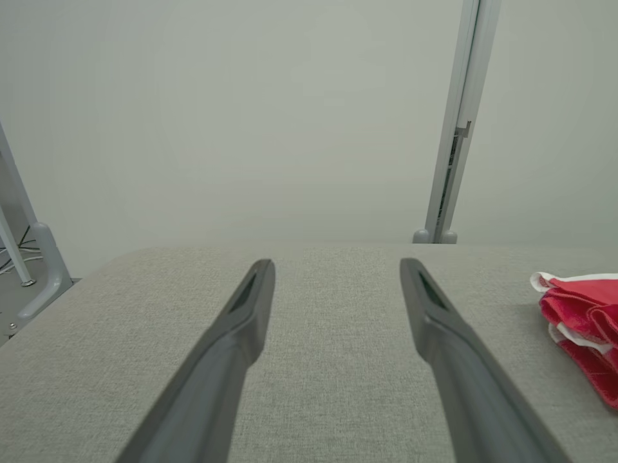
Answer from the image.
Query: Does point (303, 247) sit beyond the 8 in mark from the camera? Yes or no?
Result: yes
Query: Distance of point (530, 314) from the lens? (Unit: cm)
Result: Around 28.0 cm.
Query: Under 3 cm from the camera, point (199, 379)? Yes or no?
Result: no
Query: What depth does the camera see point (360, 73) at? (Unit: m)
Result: 0.649 m or so.
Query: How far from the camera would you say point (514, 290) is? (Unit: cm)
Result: Looks like 31.8 cm.
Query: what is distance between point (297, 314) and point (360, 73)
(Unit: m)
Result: Best guess: 0.545 m.
